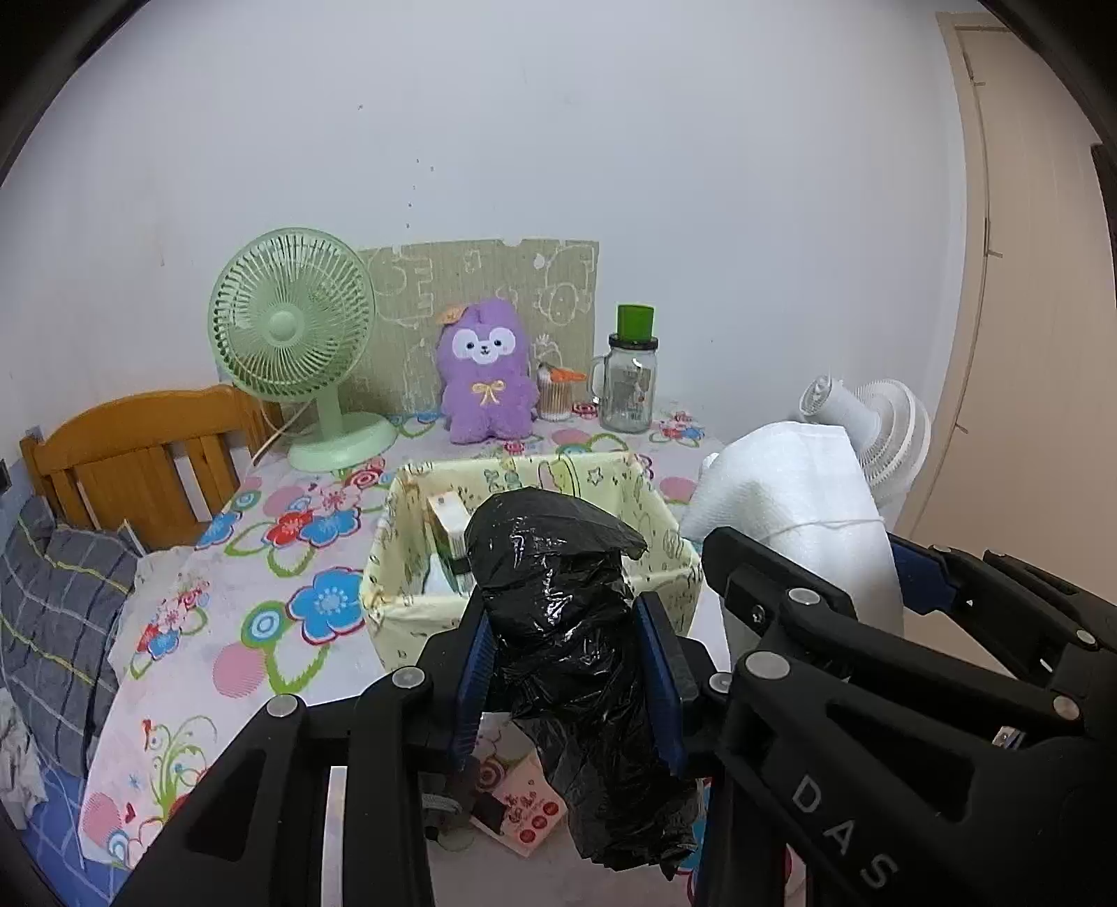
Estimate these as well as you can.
The way the pale yellow fabric basket seen at x=401, y=615 must go, vertically in the frame, to land at the purple plush toy seen at x=490, y=395 is up.
Horizontal move in the image needed to bring the purple plush toy seen at x=490, y=395 to the green desk fan seen at x=292, y=310: left.
toward the purple plush toy seen at x=490, y=395, the camera-relative depth direction for the black plastic bag seen at x=544, y=552: farther
Since the green desk fan seen at x=292, y=310 won't move, the black plastic bag seen at x=544, y=552 must go to the left in the image to meet it.
